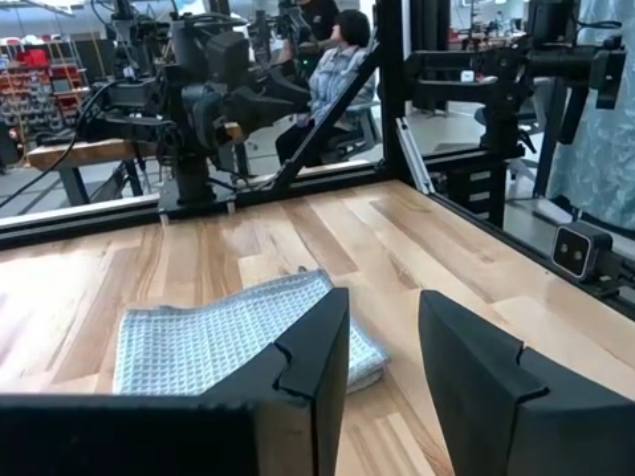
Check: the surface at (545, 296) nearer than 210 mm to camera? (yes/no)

no

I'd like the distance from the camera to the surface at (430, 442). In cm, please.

about 27.4 cm

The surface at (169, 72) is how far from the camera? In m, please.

about 0.647 m

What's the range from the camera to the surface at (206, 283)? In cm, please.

about 54.1 cm

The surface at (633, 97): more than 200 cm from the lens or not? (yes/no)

yes

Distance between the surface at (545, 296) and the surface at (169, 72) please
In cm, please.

about 58.7 cm

